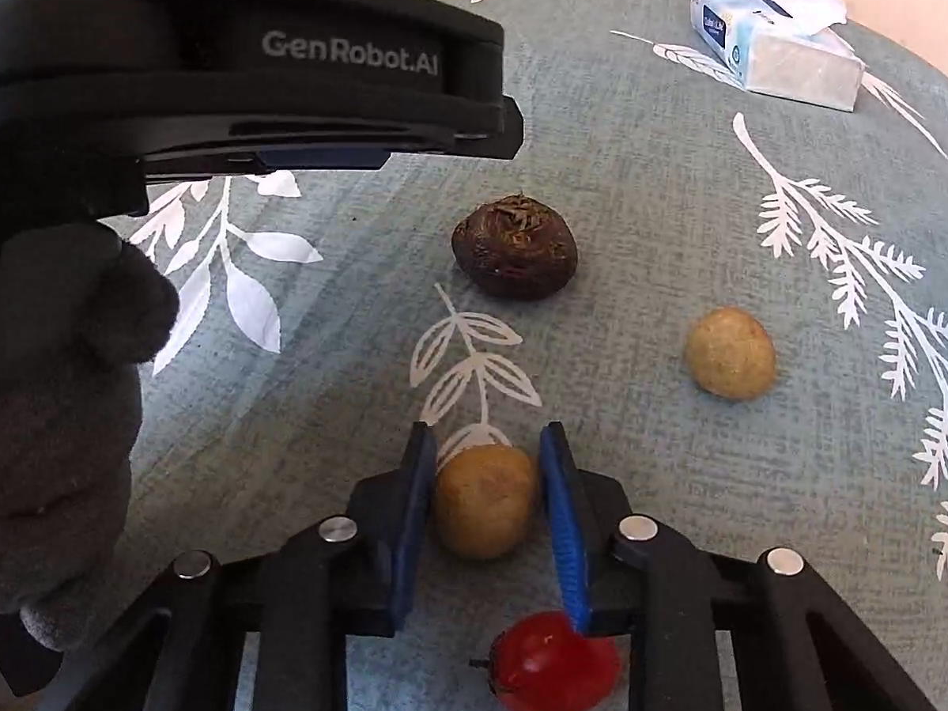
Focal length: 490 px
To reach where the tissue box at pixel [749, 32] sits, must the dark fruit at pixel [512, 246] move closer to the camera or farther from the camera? farther
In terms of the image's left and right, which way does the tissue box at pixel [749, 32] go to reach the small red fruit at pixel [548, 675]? left
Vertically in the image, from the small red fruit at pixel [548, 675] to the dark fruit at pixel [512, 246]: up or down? up
